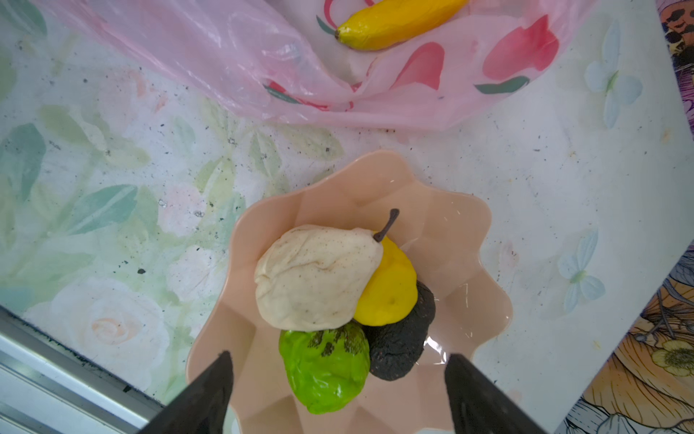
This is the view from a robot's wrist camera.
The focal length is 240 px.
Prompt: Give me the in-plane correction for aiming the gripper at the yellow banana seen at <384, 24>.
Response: 0.039 metres right, 0.137 metres up

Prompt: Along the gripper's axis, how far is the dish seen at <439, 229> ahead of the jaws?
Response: approx. 0.131 metres

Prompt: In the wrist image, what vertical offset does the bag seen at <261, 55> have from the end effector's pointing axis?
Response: 0.107 metres up

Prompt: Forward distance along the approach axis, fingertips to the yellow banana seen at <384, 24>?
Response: approx. 0.182 metres

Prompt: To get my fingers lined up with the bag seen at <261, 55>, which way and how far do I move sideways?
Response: 0.039 metres left

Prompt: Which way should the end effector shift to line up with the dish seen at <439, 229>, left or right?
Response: right

